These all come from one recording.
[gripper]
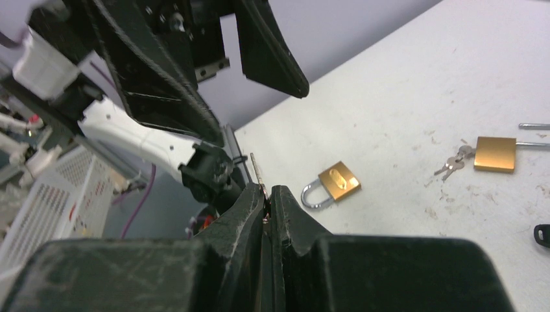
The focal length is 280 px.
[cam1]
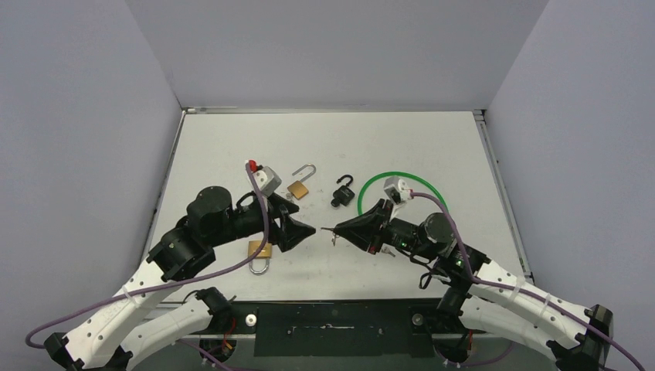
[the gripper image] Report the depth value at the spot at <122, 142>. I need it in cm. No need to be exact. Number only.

47

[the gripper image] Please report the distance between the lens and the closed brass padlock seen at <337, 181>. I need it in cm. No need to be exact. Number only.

49

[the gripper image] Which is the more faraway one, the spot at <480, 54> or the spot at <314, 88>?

spot at <314, 88>

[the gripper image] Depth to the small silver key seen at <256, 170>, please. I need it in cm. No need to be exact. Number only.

59

